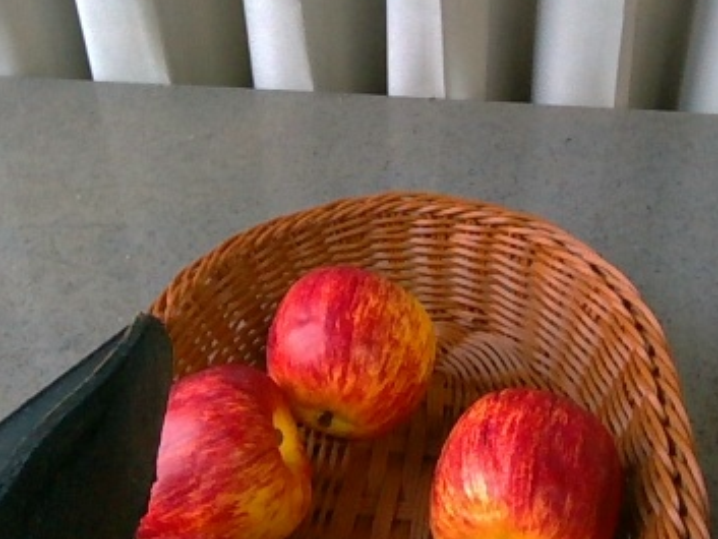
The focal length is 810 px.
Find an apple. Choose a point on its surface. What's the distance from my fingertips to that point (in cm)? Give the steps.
Where the fingertips would meet: at (489, 345), depth ~ 10.2 cm
Apple: at (525, 503), depth ~ 27.1 cm
Ahead = object depth - fingertip depth = 27.1 - 10.2 = 16.9 cm
Right of the fingertips ~ 2.7 cm
Down from the fingertips ~ 8.9 cm
Distance = sqrt(ahead**2 + right**2 + down**2) = sqrt(16.9**2 + 2.7**2 + 8.9**2) = 19.3 cm
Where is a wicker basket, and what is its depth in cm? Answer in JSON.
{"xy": [529, 306], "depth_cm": 41.7}
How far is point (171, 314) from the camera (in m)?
0.37
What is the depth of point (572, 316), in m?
0.39
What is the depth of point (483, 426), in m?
0.29
